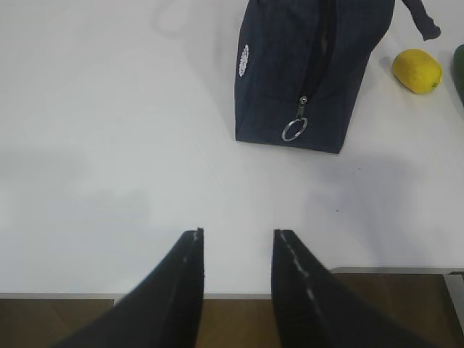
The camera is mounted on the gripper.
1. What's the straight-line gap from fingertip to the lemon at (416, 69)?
362 mm.
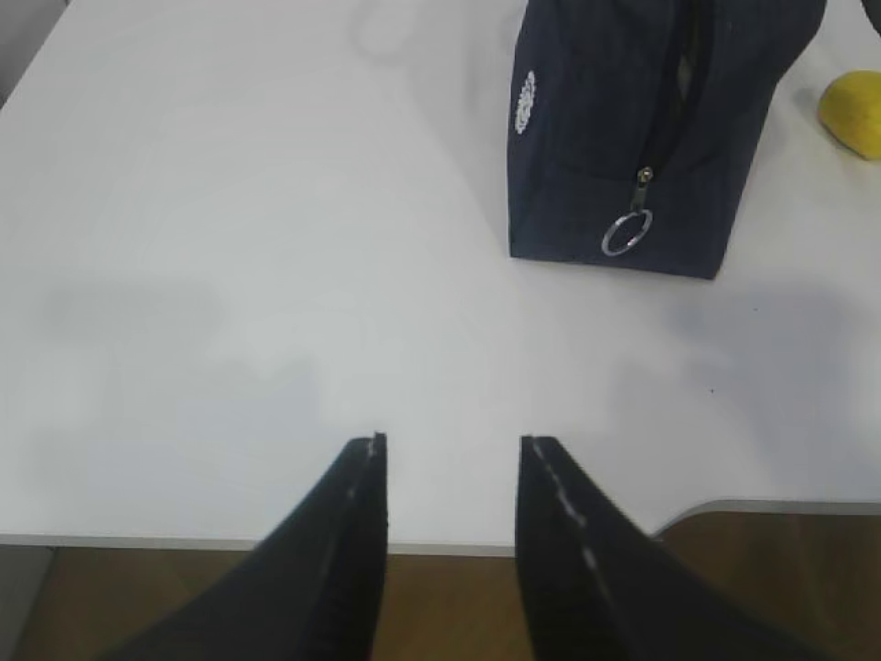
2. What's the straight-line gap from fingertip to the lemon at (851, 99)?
376 mm.
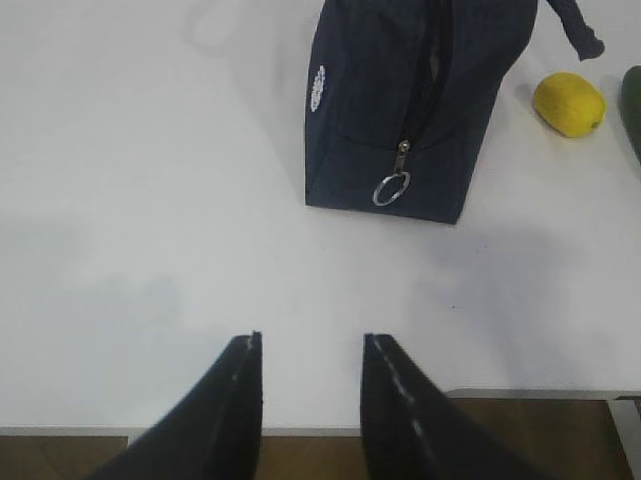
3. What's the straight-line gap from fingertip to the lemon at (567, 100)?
362 mm.
